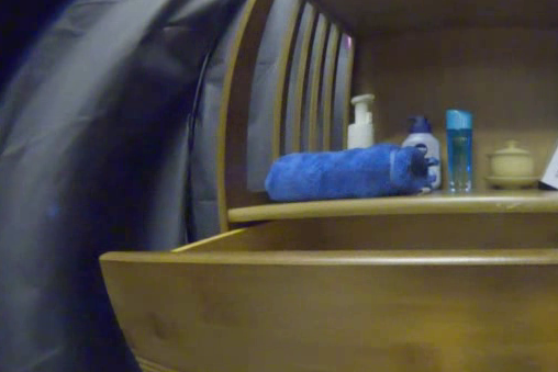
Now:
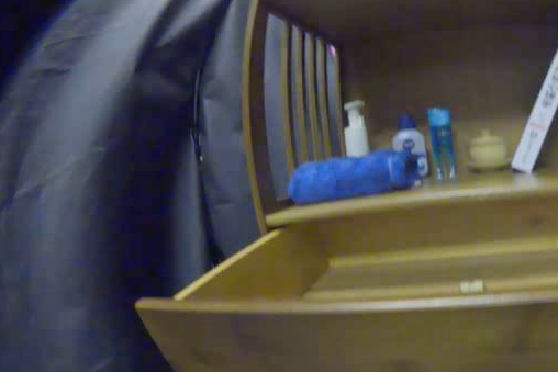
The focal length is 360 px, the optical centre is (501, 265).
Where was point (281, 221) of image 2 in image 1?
[247, 217]
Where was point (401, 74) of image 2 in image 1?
[421, 72]
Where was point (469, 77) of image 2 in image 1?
[497, 82]
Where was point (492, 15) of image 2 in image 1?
[529, 15]
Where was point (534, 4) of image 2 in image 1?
out of view
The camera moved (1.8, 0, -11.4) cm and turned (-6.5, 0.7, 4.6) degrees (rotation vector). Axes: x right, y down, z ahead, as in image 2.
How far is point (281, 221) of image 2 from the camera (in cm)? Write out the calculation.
Same point in image 1: (247, 217)
Lens distortion: too large to triangulate
Estimated depth: about 38.7 cm
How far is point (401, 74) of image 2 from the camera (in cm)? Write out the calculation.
Same point in image 1: (421, 72)
Lens distortion: too large to triangulate
Estimated depth: about 62.1 cm
